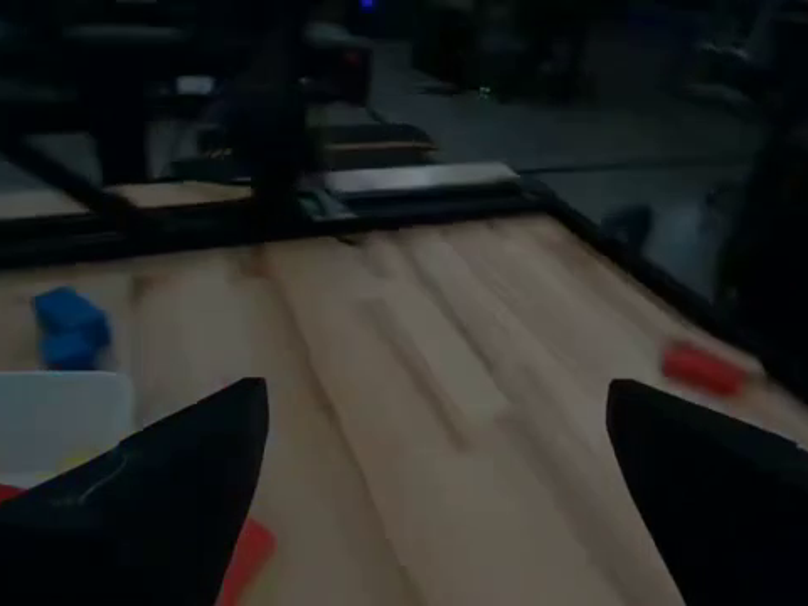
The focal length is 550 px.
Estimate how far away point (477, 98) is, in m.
4.598
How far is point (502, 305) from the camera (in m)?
0.555
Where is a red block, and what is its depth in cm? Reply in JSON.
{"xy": [256, 544], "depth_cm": 30.8}
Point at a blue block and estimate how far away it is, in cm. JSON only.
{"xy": [66, 312], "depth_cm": 43.1}
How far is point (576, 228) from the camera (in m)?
0.704
